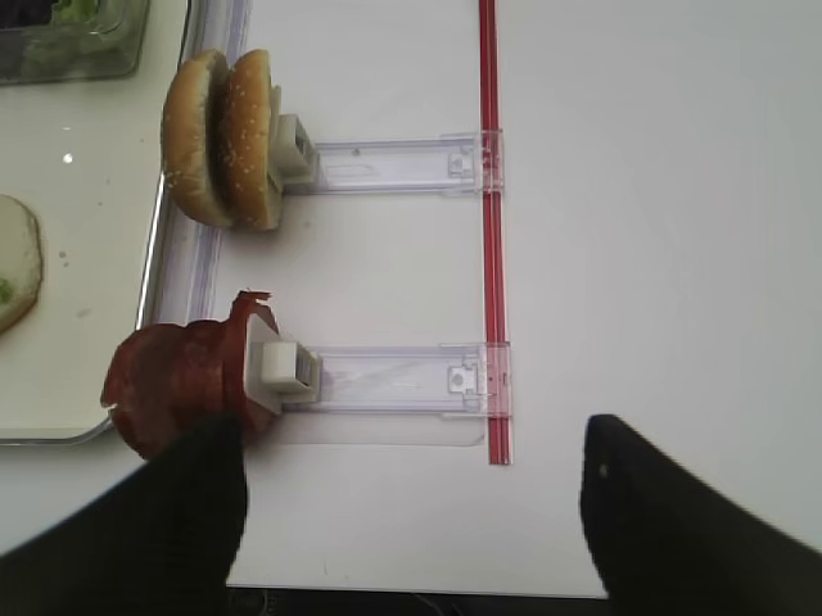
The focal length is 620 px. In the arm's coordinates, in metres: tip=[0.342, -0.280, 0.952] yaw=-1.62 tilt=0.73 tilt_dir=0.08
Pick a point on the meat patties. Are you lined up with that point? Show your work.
Meat patties: at (172, 385)
Where the gripper would land, going straight down: (459, 494)
Gap right in the picture ~ -0.123 m
Gap up in the picture ~ 0.045 m
Picture right, in the arm's axes = (cos(yaw), sin(yaw)) = (cos(-1.62), sin(-1.62)) = (-0.049, -0.999)
Picture up, in the arm's axes = (-sin(yaw), cos(yaw)) = (0.999, -0.049)
Move = gap right * picture right + gap up * picture up = -0.123 * (-0.049, -0.999) + 0.045 * (0.999, -0.049) = (0.051, 0.121) m
New position = tip + move = (0.342, -0.280) + (0.051, 0.121) = (0.393, -0.159) m
Length of the move = sqrt(0.051**2 + 0.121**2) = 0.131 m
Lined up (within 0.02 m)? 0.131 >= 0.02, so no
